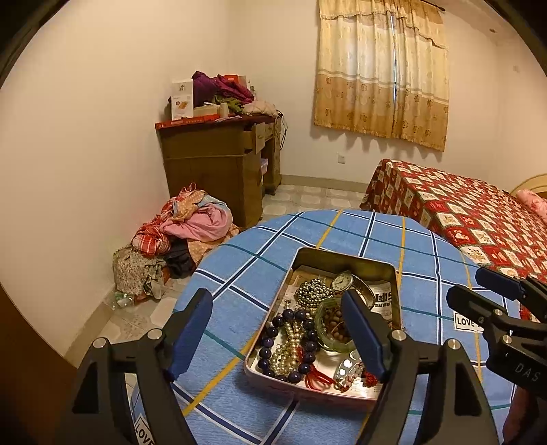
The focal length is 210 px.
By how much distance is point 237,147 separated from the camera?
106.7 centimetres

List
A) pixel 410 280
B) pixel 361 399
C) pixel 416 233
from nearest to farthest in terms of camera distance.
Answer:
1. pixel 361 399
2. pixel 410 280
3. pixel 416 233

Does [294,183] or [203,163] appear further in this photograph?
[294,183]

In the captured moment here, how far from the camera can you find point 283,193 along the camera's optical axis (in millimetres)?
2115

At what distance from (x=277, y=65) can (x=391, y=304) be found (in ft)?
7.453

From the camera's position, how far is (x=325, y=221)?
442 mm

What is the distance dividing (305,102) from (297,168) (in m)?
0.744

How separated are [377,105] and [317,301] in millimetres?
2114

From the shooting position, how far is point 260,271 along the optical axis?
317 mm

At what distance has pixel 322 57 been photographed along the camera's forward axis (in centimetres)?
145.2

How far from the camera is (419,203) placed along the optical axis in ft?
2.222

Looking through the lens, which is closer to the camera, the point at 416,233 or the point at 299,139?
the point at 416,233

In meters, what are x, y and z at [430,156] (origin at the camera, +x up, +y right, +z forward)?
(0.888, 1.715, 1.753)

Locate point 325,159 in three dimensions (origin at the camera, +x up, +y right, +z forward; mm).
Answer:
(826, 532, 2112)

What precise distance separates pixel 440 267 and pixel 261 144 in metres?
1.160

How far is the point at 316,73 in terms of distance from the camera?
1.592 metres

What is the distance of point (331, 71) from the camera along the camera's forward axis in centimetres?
152.1
